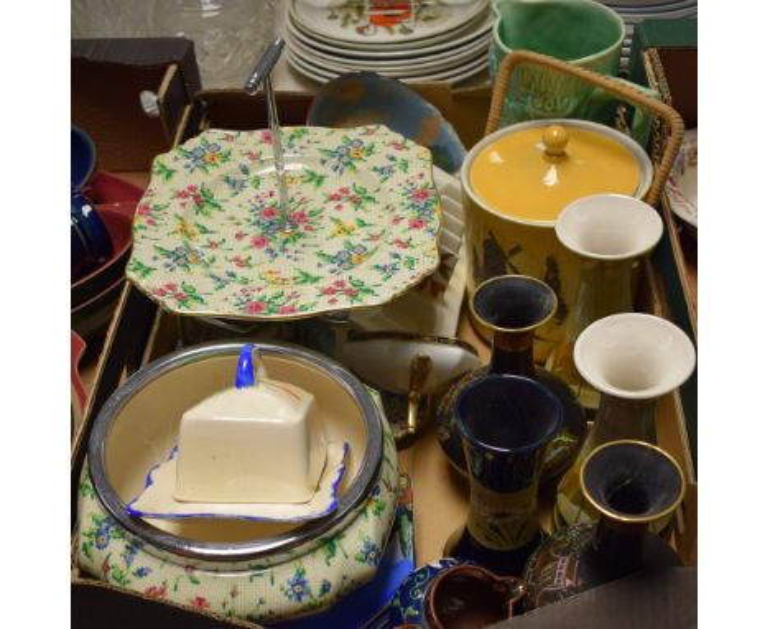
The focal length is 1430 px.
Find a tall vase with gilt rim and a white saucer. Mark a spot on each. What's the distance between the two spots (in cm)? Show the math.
Tall vase with gilt rim: pixel (515, 358), depth ≈ 97.7 cm
White saucer: pixel (242, 511), depth ≈ 93.5 cm
Offset in the image plane ≈ 20.7 cm
Depth offset = 97.7 - 93.5 = 4.2 cm
Straight-line distance = √(offset in the image plane² + depth offset²) = √(20.7² + 4.2²) = 21.1 cm
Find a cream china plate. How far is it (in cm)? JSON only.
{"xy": [249, 241], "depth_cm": 108.6}
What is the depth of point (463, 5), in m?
1.37
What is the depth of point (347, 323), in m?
1.11
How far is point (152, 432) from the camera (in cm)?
101.7
